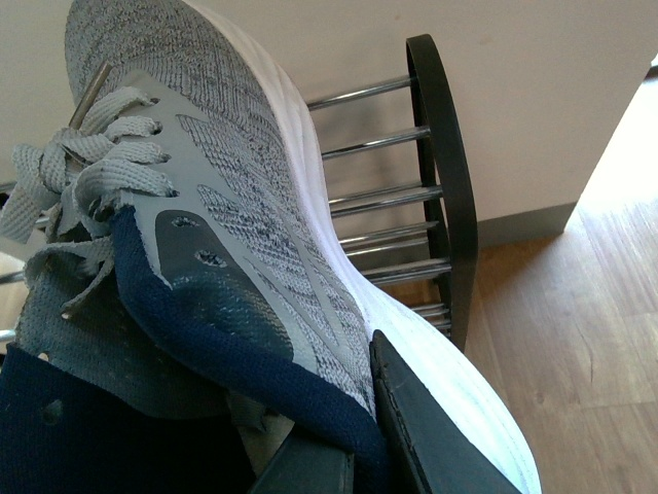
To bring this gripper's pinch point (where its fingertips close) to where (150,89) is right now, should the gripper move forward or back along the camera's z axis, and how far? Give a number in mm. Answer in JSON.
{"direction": "forward", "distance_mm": 23}

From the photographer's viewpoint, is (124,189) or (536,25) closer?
(124,189)

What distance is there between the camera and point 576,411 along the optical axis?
65.6 centimetres

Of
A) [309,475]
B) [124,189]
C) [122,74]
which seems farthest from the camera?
[122,74]

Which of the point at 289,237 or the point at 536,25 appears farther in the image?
the point at 536,25

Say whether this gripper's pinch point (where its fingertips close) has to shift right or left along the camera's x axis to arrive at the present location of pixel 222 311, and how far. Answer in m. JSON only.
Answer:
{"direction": "left", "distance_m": 0.025}

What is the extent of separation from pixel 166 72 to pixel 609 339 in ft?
2.61

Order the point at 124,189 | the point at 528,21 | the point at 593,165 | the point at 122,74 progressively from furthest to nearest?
the point at 593,165, the point at 528,21, the point at 122,74, the point at 124,189

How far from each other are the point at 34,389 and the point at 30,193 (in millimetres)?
50

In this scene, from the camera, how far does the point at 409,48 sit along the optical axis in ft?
0.96

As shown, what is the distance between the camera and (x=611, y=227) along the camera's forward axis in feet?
2.52

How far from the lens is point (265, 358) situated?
0.206 ft

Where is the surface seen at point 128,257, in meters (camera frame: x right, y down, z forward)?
(-0.035, 0.001, 0.070)

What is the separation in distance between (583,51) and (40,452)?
50.8 cm

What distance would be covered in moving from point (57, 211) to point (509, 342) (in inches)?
29.75

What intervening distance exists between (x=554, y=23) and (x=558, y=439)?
599 millimetres

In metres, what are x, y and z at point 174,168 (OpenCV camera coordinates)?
(-0.034, -0.019, 0.090)

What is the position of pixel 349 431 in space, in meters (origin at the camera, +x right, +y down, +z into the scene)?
(0.003, 0.028, 0.064)

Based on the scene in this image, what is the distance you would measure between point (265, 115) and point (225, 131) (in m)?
0.02

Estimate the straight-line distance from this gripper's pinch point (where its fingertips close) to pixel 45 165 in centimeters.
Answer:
9.1

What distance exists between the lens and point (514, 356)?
28.13 inches

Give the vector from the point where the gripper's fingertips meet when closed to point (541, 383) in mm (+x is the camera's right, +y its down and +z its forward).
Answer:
(350, 199, 585)

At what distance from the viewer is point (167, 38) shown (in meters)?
0.14

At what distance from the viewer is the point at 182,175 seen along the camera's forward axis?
0.294ft

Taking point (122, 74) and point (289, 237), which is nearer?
point (289, 237)

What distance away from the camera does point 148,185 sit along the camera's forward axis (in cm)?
8.2

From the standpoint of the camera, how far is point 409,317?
129mm
